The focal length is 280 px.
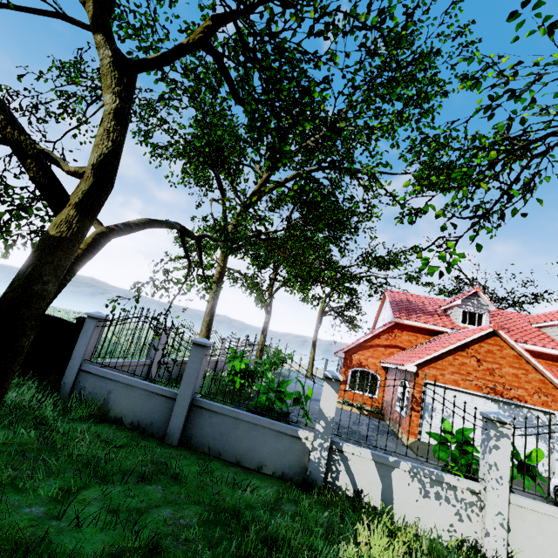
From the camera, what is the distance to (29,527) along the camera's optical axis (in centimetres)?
319

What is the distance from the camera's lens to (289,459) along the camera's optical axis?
603 centimetres

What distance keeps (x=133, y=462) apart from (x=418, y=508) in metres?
5.47

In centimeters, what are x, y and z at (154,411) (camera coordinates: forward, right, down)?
(679, -302, 322)

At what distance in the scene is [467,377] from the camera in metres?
12.4

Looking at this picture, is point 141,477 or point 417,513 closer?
point 141,477

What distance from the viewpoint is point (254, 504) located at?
15.3ft

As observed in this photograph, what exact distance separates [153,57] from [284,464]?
706cm

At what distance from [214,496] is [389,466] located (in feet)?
11.5

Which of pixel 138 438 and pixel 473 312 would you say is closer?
pixel 138 438

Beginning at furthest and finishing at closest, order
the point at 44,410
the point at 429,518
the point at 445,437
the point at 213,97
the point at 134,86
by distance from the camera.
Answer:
the point at 213,97
the point at 445,437
the point at 44,410
the point at 429,518
the point at 134,86

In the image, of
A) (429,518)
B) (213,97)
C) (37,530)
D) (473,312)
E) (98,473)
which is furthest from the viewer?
(473,312)

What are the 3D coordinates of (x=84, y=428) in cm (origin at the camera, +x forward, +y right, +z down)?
(583, -407, 312)

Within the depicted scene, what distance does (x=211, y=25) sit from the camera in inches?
102

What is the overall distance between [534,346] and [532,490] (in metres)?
9.99

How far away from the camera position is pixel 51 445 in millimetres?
4980

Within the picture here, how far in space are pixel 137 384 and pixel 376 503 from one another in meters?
5.99

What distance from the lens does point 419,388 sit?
41.4ft

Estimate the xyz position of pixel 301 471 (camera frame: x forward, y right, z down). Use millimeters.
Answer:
(5934, 473, 4089)

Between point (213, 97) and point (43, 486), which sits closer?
point (43, 486)

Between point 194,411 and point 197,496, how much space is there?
2256mm

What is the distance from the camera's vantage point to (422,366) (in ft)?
42.1

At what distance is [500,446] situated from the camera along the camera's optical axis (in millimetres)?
5367
